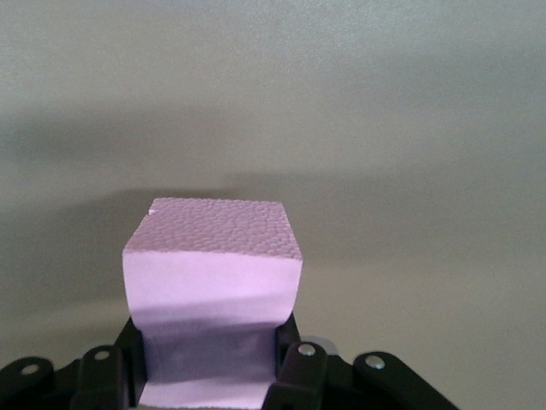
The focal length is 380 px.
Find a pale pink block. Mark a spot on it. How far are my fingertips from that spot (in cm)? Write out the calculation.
Where the fingertips would meet: pixel (214, 315), depth ≈ 16.4 cm
Pale pink block: pixel (212, 267), depth ≈ 11.7 cm
Forward = object depth - fingertip depth = 11.7 - 16.4 = -4.7 cm
Right of the fingertips ≈ 0.2 cm
Down from the fingertips ≈ -3.2 cm
Total distance = sqrt(forward^2 + right^2 + down^2) = sqrt((-4.7)^2 + 0.2^2 + (-3.2)^2) = 5.7 cm
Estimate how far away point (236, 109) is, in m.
0.217
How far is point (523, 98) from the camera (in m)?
0.230
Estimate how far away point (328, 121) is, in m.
0.224
